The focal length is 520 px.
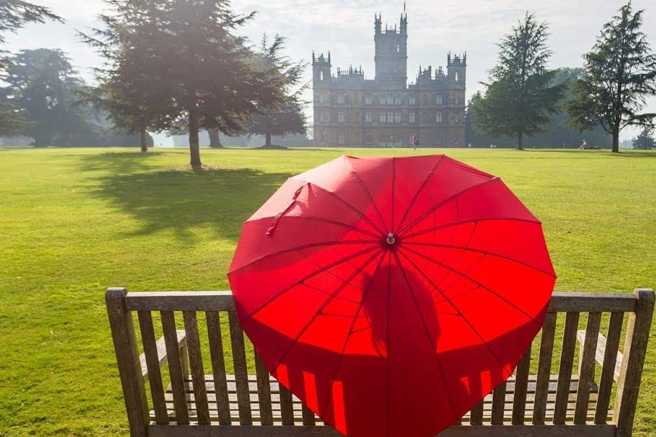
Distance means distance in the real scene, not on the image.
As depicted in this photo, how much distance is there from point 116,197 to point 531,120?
4682 cm

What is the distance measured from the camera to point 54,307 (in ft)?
22.3

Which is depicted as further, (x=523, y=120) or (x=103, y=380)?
(x=523, y=120)

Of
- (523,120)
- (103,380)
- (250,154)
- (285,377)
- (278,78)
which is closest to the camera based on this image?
(285,377)

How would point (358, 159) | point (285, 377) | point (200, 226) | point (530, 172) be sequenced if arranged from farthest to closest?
point (530, 172)
point (200, 226)
point (358, 159)
point (285, 377)

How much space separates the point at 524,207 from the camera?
226cm

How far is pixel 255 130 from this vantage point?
5634 cm

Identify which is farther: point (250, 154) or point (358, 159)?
point (250, 154)

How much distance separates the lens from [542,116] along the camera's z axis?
53.8 metres

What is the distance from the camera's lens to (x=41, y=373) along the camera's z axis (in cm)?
500

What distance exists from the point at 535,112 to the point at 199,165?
40.6 m

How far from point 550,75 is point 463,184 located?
2276 inches

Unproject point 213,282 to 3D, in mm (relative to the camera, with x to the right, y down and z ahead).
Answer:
(-1562, 909, 7530)

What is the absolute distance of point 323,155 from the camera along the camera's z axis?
3440 cm

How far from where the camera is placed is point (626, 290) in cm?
645

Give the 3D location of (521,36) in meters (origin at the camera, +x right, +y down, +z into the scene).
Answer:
(20.42, -19.01, 54.78)

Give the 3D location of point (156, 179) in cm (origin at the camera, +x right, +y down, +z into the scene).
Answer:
(-608, -132, 2016)

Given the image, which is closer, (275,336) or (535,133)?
(275,336)

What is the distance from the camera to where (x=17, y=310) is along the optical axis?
22.0ft

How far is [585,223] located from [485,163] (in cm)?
1788

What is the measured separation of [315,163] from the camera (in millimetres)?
27926

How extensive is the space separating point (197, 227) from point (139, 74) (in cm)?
1475

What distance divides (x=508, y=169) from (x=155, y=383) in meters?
23.0
